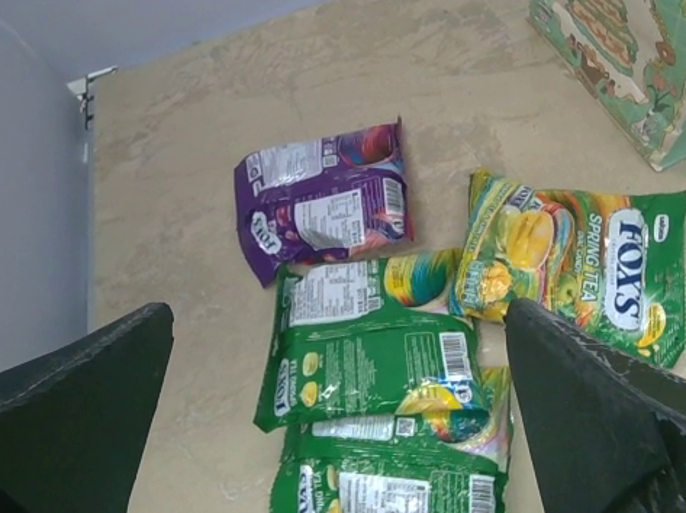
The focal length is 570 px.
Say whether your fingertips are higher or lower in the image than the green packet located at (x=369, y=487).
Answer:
Higher
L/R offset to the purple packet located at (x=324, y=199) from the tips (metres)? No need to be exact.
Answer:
0.03 m to the left
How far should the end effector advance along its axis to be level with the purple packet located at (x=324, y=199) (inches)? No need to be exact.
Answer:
About 10 in
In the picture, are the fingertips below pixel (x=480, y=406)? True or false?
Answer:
False
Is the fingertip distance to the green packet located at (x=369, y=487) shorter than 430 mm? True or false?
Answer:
True
